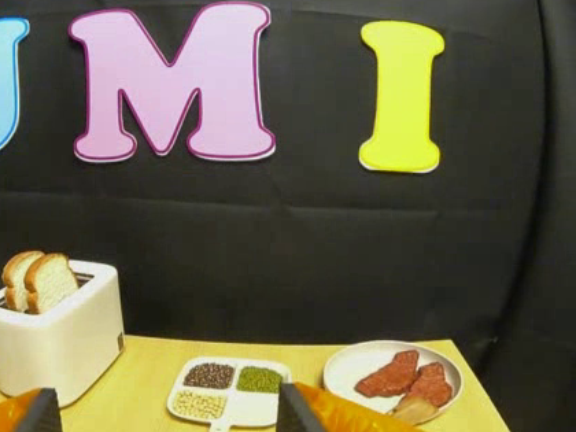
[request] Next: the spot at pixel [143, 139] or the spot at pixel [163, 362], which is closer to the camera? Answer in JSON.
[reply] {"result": "spot at pixel [163, 362]"}
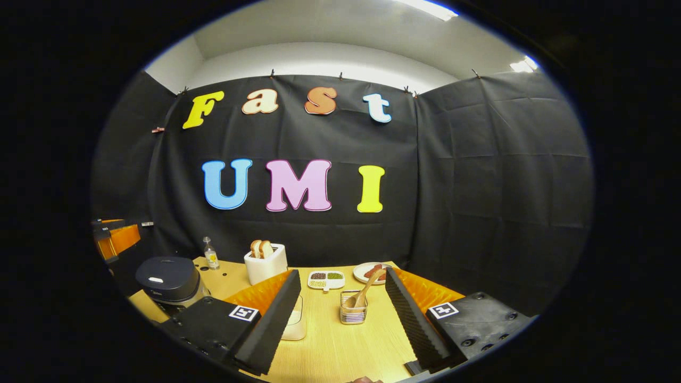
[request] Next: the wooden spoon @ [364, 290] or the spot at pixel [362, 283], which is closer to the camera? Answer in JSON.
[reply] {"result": "wooden spoon @ [364, 290]"}
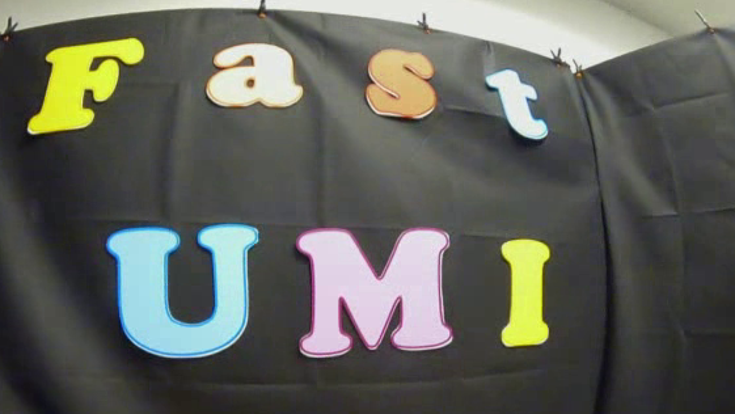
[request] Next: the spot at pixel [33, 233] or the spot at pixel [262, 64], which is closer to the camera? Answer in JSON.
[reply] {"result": "spot at pixel [33, 233]"}
